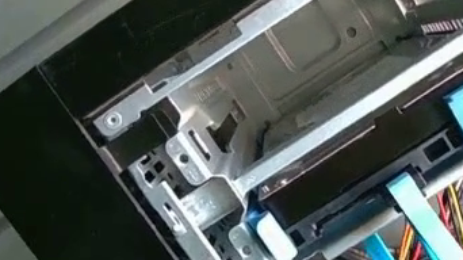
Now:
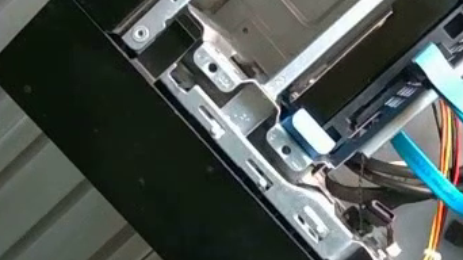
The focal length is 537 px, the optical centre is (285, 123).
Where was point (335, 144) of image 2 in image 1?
[296, 250]
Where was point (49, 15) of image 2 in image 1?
[19, 92]
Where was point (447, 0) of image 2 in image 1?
[431, 123]
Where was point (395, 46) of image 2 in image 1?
[373, 160]
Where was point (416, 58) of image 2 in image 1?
[389, 185]
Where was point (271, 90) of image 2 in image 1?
[240, 187]
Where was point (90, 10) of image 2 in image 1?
[62, 93]
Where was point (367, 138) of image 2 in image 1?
[331, 241]
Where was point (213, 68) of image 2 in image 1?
[184, 159]
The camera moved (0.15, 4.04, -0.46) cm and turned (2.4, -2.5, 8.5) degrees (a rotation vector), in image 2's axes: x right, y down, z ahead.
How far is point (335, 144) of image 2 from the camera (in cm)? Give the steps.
In image 1: (296, 250)
Lens distortion: small
Corrected for the turn = (296, 250) rotated by (-2.4, 2.5, -8.5) degrees = (340, 269)
Disparity in y = 269 - 144 = 125 px
Pixels from centre = 269 - 123 = 146 px
Depth = (focal length * move down - pixels from centre * move ahead) / disparity = (537 * 4.04 - 146 * (-0.46)) / 125 = (2169.48 - (-67.16)) / 125 = 2236.64 / 125 = 17.9 cm
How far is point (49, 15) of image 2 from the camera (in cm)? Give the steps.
In image 1: (19, 92)
Lens distortion: small
Corrected for the turn = (19, 92) rotated by (-2.4, 2.5, -8.5) degrees = (48, 152)
Disparity in y = 152 - 15 = 137 px
Pixels from centre = 152 - 123 = 29 px
Depth = (focal length * move down - pixels from centre * move ahead) / disparity = (537 * 4.04 - 29 * (-0.46)) / 137 = (2169.48 - (-13.34)) / 137 = 2182.82 / 137 = 15.9 cm
